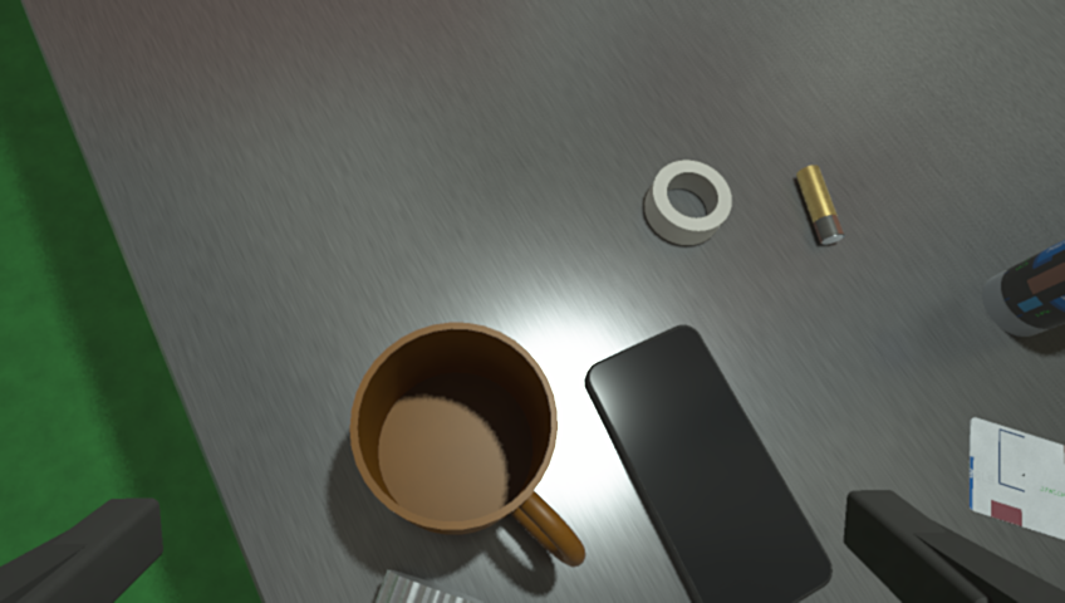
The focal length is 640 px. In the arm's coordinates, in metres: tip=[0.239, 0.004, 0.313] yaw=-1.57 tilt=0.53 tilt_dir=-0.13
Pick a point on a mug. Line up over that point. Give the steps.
Mug: pixel (461, 434)
Where the gripper would land: (474, 542)
Offset right in the picture ≈ -0.008 m
Offset up in the picture ≈ 0.053 m
Picture right, in the arm's axes = (cos(yaw), sin(yaw)) = (cos(-1.57), sin(-1.57)) = (0.001, -1.000)
Picture up, in the arm's axes = (-sin(yaw), cos(yaw)) = (1.000, 0.001)
Move = offset right · picture right + offset up · picture up = -0.008 · (0.001, -1.000) + 0.053 · (1.000, 0.001) = (0.053, 0.008) m
New position = tip + move = (0.239, 0.004) + (0.053, 0.008) = (0.292, 0.012) m
Distance to move = √(0.053² + 0.008²) = 0.054 m
Lined up before moving (within 0.02 m)? 0.054 ≥ 0.02, so no
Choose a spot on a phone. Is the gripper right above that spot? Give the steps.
Phone: pixel (706, 474)
Where the gripper would land: (474, 542)
Offset right in the picture ≈ 0.120 m
Offset up in the picture ≈ 0.032 m
Picture right, in the arm's axes = (cos(yaw), sin(yaw)) = (cos(-1.57), sin(-1.57)) = (0.001, -1.000)
Picture up, in the arm's axes = (-sin(yaw), cos(yaw)) = (1.000, 0.001)
Move = offset right · picture right + offset up · picture up = 0.120 · (0.001, -1.000) + 0.032 · (1.000, 0.001) = (0.032, -0.120) m
New position = tip + move = (0.239, 0.004) + (0.032, -0.120) = (0.271, -0.116) m
Distance to move = √(0.032² + (-0.120)²) = 0.124 m
Lined up (within 0.02 m)? 0.124 ≥ 0.02, so no
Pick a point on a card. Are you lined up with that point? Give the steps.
Card: pixel (1016, 478)
Where the gripper would land: (474, 542)
Offset right in the picture ≈ 0.304 m
Offset up in the picture ≈ 0.030 m
Picture right, in the arm's axes = (cos(yaw), sin(yaw)) = (cos(-1.57), sin(-1.57)) = (0.001, -1.000)
Picture up, in the arm's axes = (-sin(yaw), cos(yaw)) = (1.000, 0.001)
Move = offset right · picture right + offset up · picture up = 0.304 · (0.001, -1.000) + 0.030 · (1.000, 0.001) = (0.030, -0.304) m
New position = tip + move = (0.239, 0.004) + (0.030, -0.304) = (0.269, -0.300) m
Distance to move = √(0.030² + (-0.304)²) = 0.305 m
Lined up (within 0.02 m)? 0.305 ≥ 0.02, so no
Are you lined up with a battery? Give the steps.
Battery: pixel (820, 205)
Where the gripper would land: (474, 542)
Offset right in the picture ≈ 0.211 m
Offset up in the picture ≈ 0.194 m
Picture right, in the arm's axes = (cos(yaw), sin(yaw)) = (cos(-1.57), sin(-1.57)) = (0.001, -1.000)
Picture up, in the arm's axes = (-sin(yaw), cos(yaw)) = (1.000, 0.001)
Move = offset right · picture right + offset up · picture up = 0.211 · (0.001, -1.000) + 0.194 · (1.000, 0.001) = (0.194, -0.211) m
New position = tip + move = (0.239, 0.004) + (0.194, -0.211) = (0.433, -0.207) m
Distance to move = √(0.194² + (-0.211)²) = 0.287 m
Lined up (within 0.02 m)? 0.287 ≥ 0.02, so no
